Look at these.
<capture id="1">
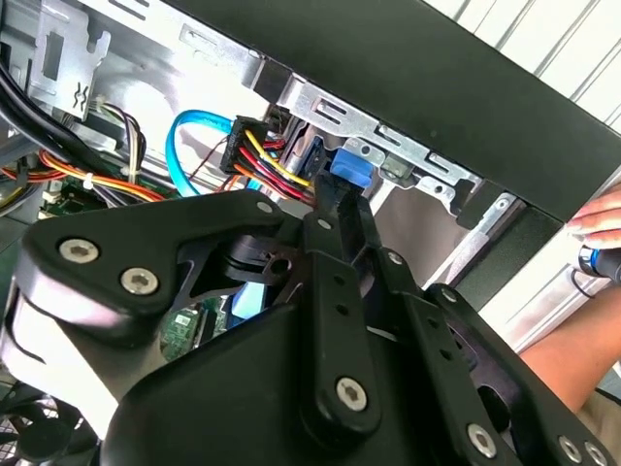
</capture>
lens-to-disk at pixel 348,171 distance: 15.1 centimetres
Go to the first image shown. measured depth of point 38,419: 33.4 centimetres
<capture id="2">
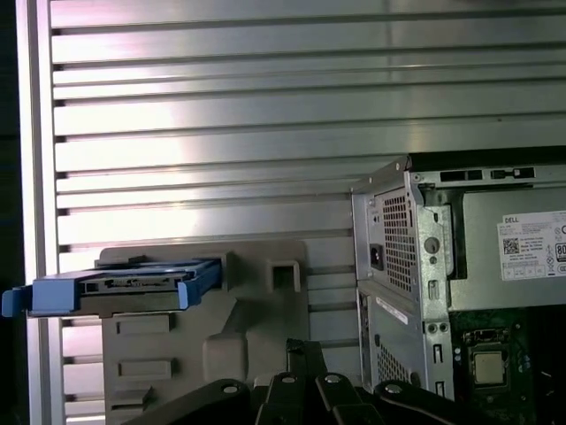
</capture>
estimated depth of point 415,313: 21.7 centimetres
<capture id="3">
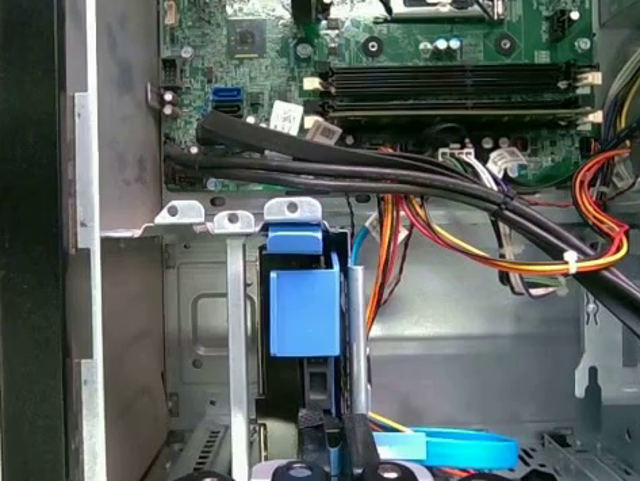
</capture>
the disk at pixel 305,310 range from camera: 16.1 centimetres
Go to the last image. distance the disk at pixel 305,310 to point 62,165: 8.0 centimetres
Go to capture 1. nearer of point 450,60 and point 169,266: Point 169,266
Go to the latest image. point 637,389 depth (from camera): 26.5 centimetres
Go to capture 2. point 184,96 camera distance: 38.4 centimetres
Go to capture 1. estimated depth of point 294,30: 11.5 centimetres
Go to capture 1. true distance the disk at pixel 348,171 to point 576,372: 40.1 centimetres
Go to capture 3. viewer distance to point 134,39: 25.7 centimetres
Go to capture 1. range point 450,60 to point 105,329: 11.9 centimetres
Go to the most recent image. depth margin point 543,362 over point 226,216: 16.3 centimetres
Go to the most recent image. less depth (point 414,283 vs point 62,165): Point 62,165
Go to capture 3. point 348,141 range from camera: 29.1 centimetres
